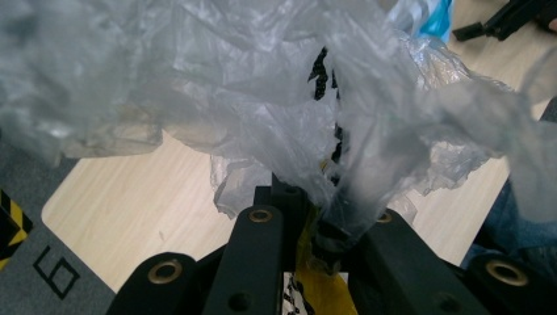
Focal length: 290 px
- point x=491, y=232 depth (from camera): 50.1 cm
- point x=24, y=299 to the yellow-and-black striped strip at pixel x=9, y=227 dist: 30.8 cm
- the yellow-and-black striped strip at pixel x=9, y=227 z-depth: 121.6 cm
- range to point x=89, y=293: 113.1 cm
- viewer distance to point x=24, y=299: 116.1 cm
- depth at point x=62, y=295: 114.6 cm
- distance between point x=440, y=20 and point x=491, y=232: 37.4 cm
